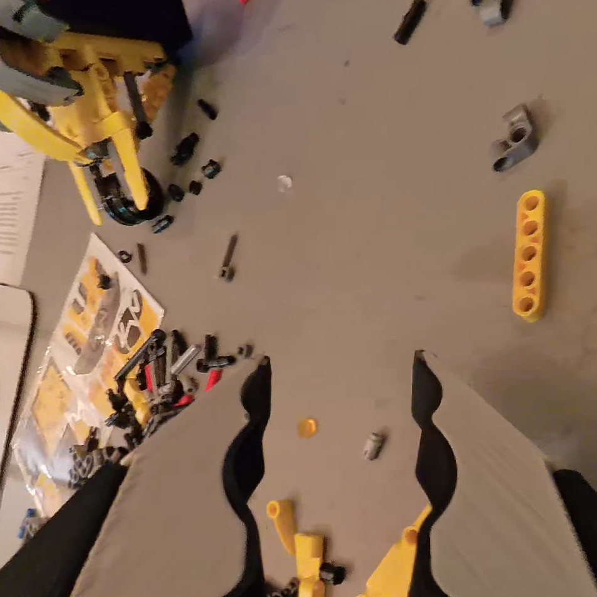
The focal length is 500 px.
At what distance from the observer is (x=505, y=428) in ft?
0.32

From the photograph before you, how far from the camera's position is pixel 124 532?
7.6 centimetres

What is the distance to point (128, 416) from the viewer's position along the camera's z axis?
11.92 inches

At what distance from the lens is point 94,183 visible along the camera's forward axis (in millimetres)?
337

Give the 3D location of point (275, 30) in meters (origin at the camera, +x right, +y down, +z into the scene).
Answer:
(-0.008, -0.129, 0.299)

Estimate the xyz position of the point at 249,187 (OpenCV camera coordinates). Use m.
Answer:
(-0.022, -0.050, 0.280)

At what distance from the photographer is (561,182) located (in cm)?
16.4

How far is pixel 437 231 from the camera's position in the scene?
0.19 metres

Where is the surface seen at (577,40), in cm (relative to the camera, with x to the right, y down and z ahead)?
(9.0, -7.8, 17.6)

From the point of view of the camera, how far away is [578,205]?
0.16m

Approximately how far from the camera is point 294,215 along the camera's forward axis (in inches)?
9.82

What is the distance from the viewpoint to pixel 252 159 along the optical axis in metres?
0.28
